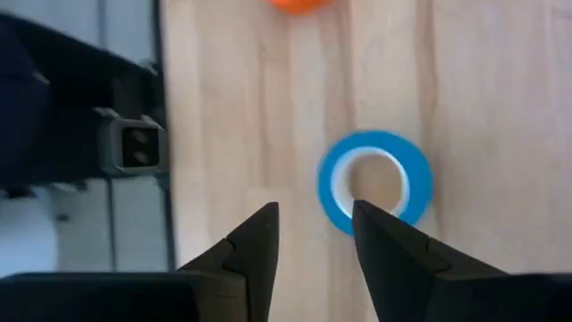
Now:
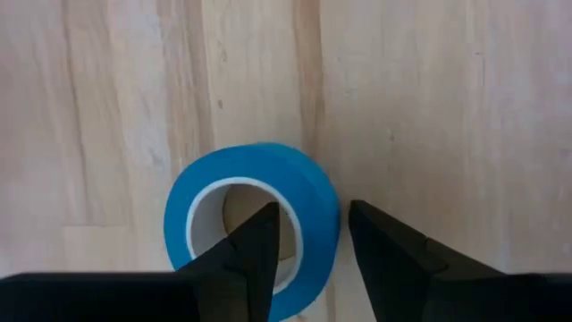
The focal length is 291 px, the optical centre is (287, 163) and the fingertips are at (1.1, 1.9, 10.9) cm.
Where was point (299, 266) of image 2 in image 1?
[408, 201]
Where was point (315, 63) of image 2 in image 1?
[431, 75]
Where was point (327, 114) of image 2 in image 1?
[439, 108]
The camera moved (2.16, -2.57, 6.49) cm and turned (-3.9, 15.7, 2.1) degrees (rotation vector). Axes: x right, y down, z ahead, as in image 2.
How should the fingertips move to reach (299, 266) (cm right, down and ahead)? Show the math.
Same point in image 1: (408, 201)
Lens distortion: small
Without the rotation = (408, 201) rotated by (3.9, -15.7, -2.1) degrees = (323, 176)
Disparity in y = 176 − 266 = -90 px
Pixels from centre = 176 − 163 = 13 px
Depth = (focal length × move down − pixels from centre × move ahead) / disparity = (291 × (-2.57) − 13 × 6.49) / (-90) = (-747.87 − 84.37) / (-90) = -832.24 / (-90) = 9.2 cm
Right of the camera = (x − centre x) × depth / focal length = (299 − 287) × 9.2 / 291 = 0.4 cm
Down from the camera = (y − centre y) × depth / focal length = (266 − 163) × 9.2 / 291 = 3.3 cm
From the fingertips = (right, down, depth) − fingertips = (0.4, 3.3, 9.2) − (1.1, 1.9, 10.9) = (-0.7, 1.4, -1.7) cm
Would closing now pinch that exact spot? yes
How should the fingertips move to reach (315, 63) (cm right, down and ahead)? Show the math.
Same point in image 1: (431, 75)
Lens distortion: small, but the shift is too small to rely on once the turn is undone
Estimated depth ≈ 10.3 cm
Right of the camera = (x − centre x) × depth / focal length = (315 − 287) × 10.3 / 291 = 1.0 cm
Down from the camera = (y − centre y) × depth / focal length = (63 − 163) × 10.3 / 291 = -3.5 cm
From the fingertips = (right, down, depth) − fingertips = (1.0, -3.5, 10.3) − (1.1, 1.9, 10.9) = (-0.1, -5.4, -0.6) cm
Would closing now pinch that exact spot? no
